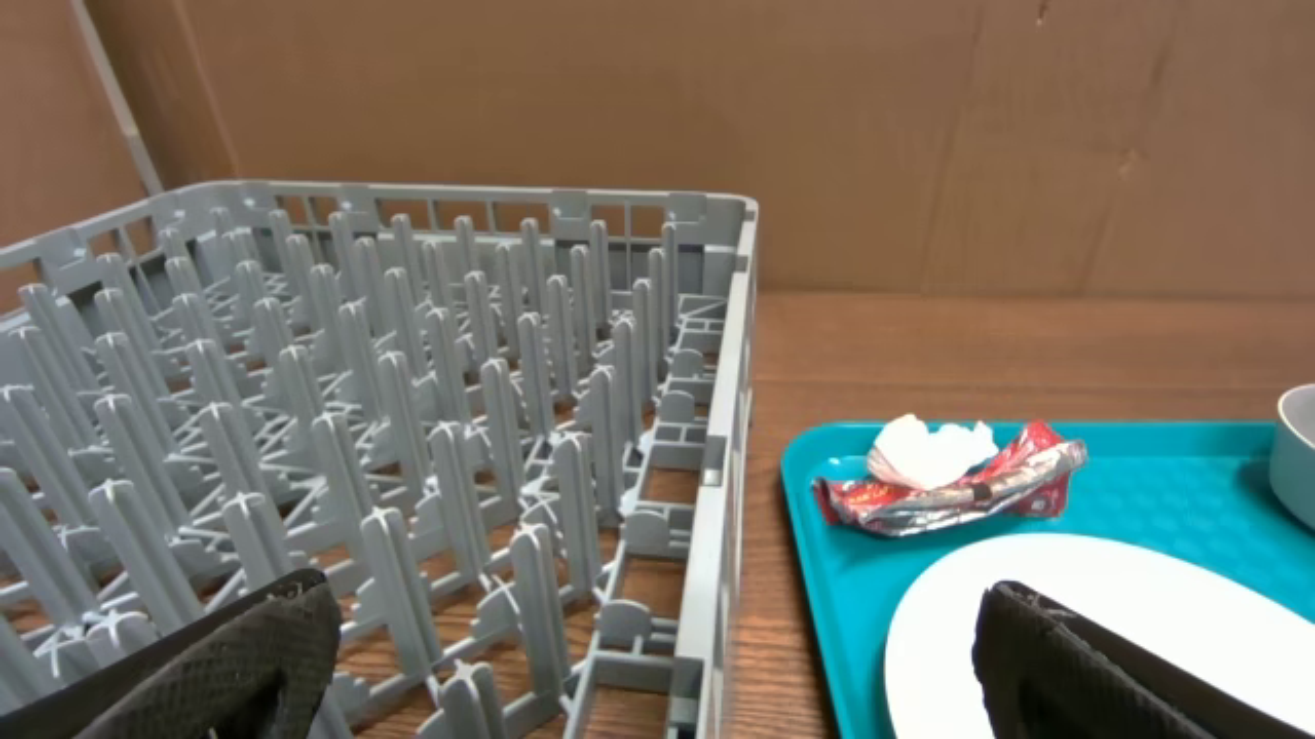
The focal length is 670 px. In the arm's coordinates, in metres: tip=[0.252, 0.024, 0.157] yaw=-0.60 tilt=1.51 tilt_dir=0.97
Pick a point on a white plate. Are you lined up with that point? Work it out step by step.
White plate: at (1161, 602)
Where the gripper would land if lowered straight down: below the picture
Gap right in the picture ≈ 0.216 m
Gap up in the picture ≈ 0.129 m
Picture right, in the arm's axes = (cos(yaw), sin(yaw)) = (cos(-0.60), sin(-0.60)) = (0.825, -0.565)
Picture up, in the arm's axes = (-sin(yaw), cos(yaw)) = (0.565, 0.825)
Move = gap right × picture right + gap up × picture up = 0.216 × (0.825, -0.565) + 0.129 × (0.565, 0.825) = (0.251, -0.016) m
New position = tip + move = (0.252, 0.024) + (0.251, -0.016) = (0.503, 0.008) m
Length of the move = √(0.251² + (-0.016)²) = 0.252 m
Lined up (within 0.02 m)? 0.252 ≥ 0.02, so no
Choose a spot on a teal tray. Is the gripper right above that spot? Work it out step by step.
Teal tray: at (1172, 493)
Where the gripper would land if lowered straight down: below the picture
Gap right in the picture ≈ 0.285 m
Gap up in the picture ≈ 0.218 m
Picture right, in the arm's axes = (cos(yaw), sin(yaw)) = (cos(-0.60), sin(-0.60)) = (0.825, -0.565)
Picture up, in the arm's axes = (-sin(yaw), cos(yaw)) = (0.565, 0.825)
Move = gap right × picture right + gap up × picture up = 0.285 × (0.825, -0.565) + 0.218 × (0.565, 0.825) = (0.358, 0.019) m
New position = tip + move = (0.252, 0.024) + (0.358, 0.019) = (0.610, 0.043) m
Length of the move = √(0.358² + 0.019²) = 0.359 m
Lined up (within 0.02 m)? 0.359 ≥ 0.02, so no
